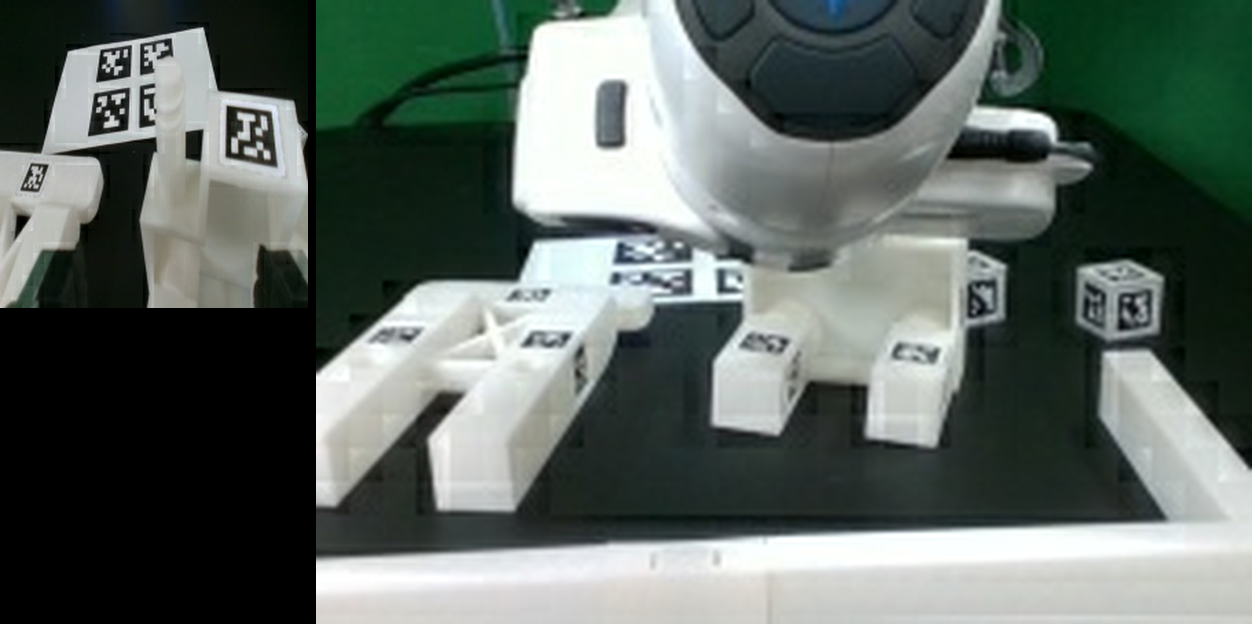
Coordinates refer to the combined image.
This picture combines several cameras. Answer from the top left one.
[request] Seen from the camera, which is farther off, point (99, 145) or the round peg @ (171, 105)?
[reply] point (99, 145)
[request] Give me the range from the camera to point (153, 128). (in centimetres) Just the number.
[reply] 25.2
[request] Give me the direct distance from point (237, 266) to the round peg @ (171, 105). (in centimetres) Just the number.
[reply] 9.7
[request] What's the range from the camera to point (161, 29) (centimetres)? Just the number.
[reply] 34.7
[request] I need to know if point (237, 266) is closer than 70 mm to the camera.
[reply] No
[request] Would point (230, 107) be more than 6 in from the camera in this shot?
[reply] No
